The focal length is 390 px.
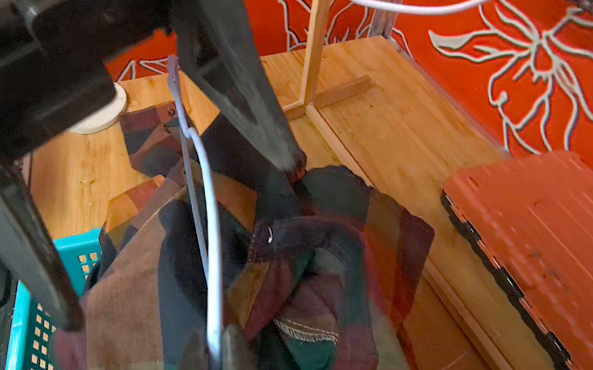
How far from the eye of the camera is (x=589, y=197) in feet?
1.878

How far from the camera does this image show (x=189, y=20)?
0.467 ft

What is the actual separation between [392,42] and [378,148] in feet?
1.073

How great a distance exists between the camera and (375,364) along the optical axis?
0.220 m

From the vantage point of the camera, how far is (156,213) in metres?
0.302

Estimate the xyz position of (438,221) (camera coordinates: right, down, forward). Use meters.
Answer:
(0.180, 0.040, 0.587)

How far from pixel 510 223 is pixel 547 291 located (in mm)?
76

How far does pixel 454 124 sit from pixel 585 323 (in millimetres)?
330

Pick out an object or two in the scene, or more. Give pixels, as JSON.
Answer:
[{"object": "hanger", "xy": [212, 256]}]

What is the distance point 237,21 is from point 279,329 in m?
0.186

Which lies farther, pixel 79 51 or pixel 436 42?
pixel 436 42

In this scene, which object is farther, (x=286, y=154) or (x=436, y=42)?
(x=436, y=42)

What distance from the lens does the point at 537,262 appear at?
50.0 cm

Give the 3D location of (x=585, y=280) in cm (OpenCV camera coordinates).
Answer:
(29.1, 8.6, 49.9)

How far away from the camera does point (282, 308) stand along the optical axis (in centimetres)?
26.1

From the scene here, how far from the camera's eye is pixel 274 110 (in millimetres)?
135

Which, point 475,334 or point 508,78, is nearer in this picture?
point 475,334

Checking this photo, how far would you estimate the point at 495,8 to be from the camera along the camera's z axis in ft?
2.188
